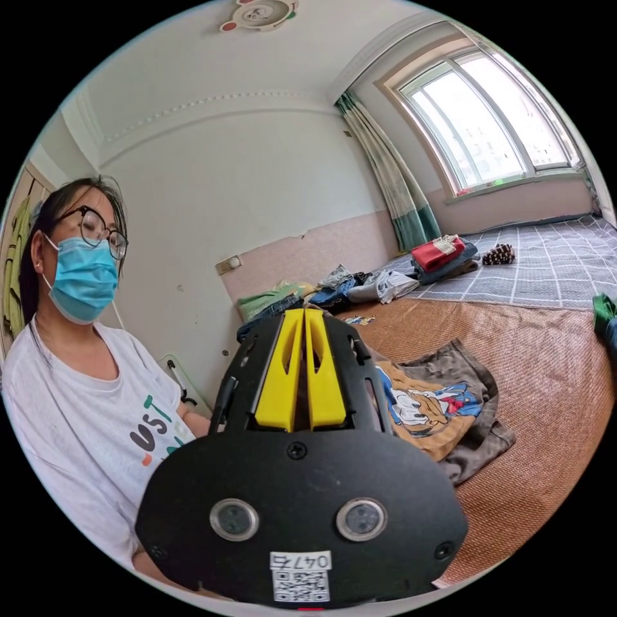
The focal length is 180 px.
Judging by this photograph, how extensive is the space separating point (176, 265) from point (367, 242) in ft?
7.712

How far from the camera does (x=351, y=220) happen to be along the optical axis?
2.188 metres

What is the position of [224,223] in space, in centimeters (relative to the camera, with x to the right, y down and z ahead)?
(-90.0, -95.7, 162.6)

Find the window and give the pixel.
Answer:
(488, 122)

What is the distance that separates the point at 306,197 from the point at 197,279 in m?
1.553

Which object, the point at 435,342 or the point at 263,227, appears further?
the point at 263,227

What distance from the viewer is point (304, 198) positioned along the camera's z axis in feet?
6.276

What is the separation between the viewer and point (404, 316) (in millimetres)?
830

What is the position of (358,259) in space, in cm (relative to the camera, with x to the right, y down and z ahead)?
(62.4, -73.9, 228.1)

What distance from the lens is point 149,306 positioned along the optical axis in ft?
4.671

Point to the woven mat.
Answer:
[546,385]

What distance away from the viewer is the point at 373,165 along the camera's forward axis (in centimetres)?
209.7

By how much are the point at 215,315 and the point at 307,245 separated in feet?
4.165

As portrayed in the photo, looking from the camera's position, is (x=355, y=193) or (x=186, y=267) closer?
(x=186, y=267)

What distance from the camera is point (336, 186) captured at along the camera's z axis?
6.705 ft

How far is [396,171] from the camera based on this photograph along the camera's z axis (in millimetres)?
1878

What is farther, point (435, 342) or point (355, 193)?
point (355, 193)

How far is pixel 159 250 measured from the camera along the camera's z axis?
1.398m

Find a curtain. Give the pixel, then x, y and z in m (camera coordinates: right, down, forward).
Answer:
[392,186], at (1.169, -1.846, 2.070)

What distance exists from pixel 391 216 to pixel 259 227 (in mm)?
1970

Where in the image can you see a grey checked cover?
(553, 263)
